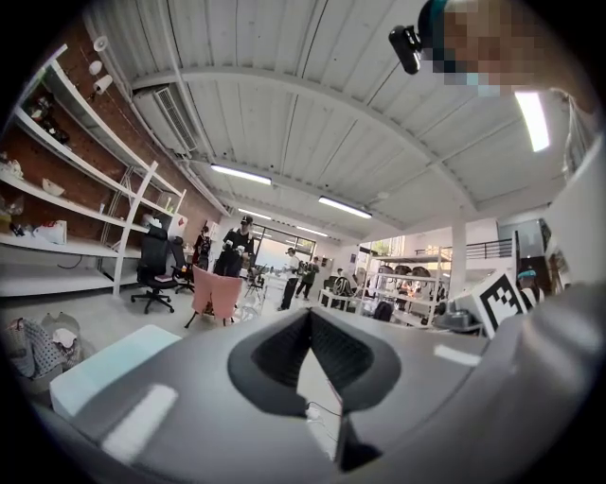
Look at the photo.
Query: The surface at x=221, y=237 is how far from the camera?
Result: It's roughly 498 cm from the lens.
Query: The surface at x=327, y=246 is how far from the camera?
Result: It's roughly 513 cm from the lens.
Query: The surface at x=246, y=203 is how far from the camera?
Result: It's roughly 449 cm from the lens.
